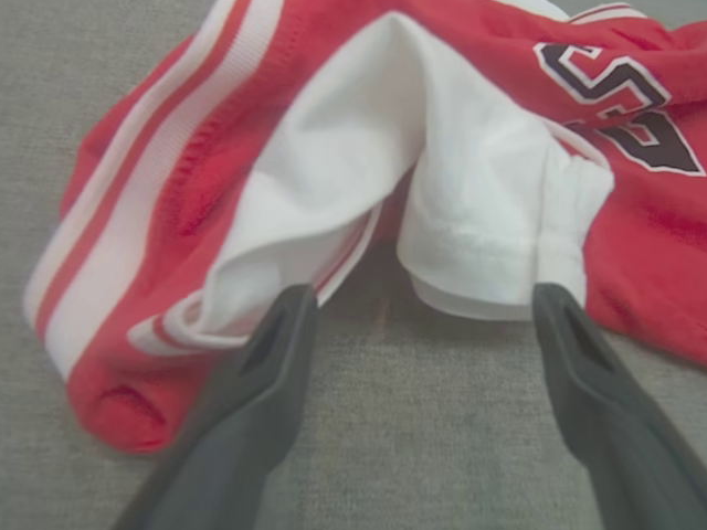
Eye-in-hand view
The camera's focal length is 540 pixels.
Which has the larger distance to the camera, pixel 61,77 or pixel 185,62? In this photo, of pixel 61,77 and pixel 185,62, the more distant one is pixel 61,77.
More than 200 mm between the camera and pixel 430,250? No.
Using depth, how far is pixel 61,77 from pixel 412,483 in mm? The straight-line distance between pixel 61,77 and pixel 412,483 is 167 mm.
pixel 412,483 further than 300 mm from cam No.
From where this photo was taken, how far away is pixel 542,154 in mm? The estimated depth of pixel 542,154 from the camera is 132 mm.
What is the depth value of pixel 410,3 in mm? From the viewpoint of this photo, pixel 410,3 is 144 mm away.
